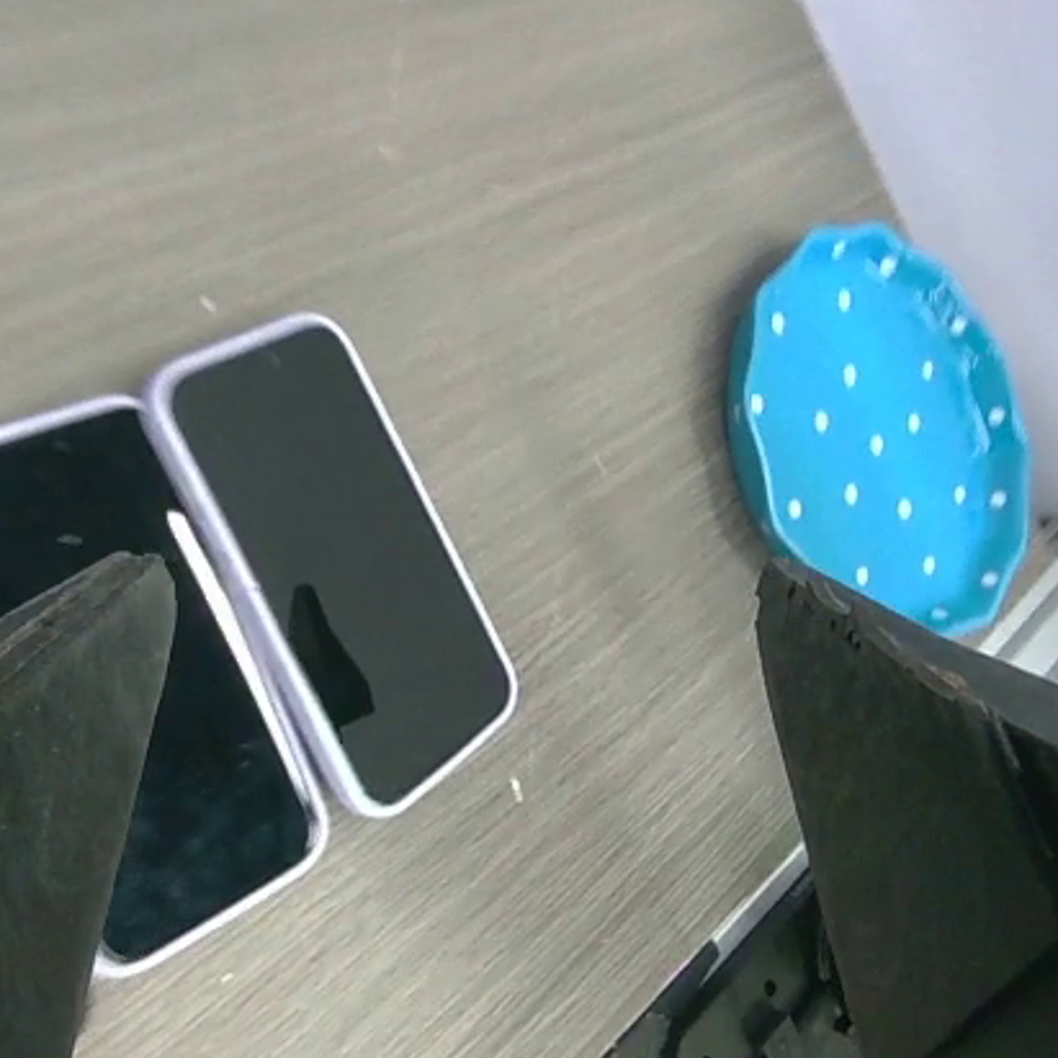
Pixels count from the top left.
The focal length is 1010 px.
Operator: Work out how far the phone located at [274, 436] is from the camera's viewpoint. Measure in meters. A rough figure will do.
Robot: The camera is 0.31 meters from the phone located at [274, 436].
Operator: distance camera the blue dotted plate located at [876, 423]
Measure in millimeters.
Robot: Roughly 472 millimeters.
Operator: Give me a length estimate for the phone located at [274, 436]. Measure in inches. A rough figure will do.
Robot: It's 6 inches long.
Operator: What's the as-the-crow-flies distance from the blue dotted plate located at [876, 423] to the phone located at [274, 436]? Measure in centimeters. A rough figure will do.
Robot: It comes to 29 centimeters.
